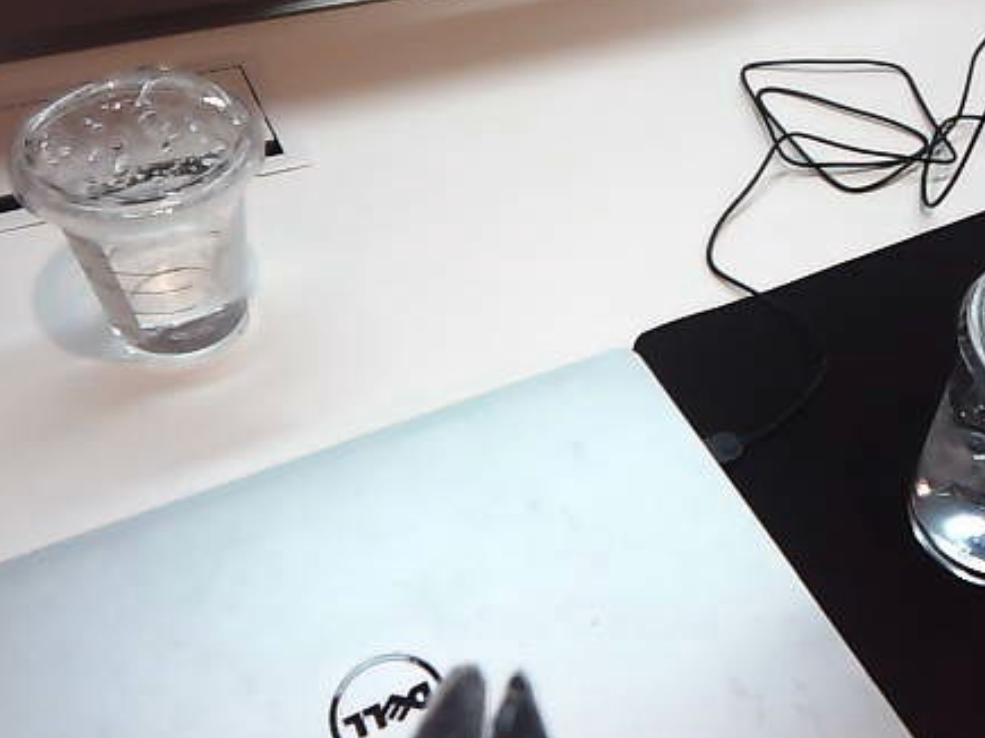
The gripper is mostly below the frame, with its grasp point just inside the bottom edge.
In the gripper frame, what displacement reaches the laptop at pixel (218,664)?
Left: 12.4 cm, down: 21.0 cm, forward: 19.1 cm
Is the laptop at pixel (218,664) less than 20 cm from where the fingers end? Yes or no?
No
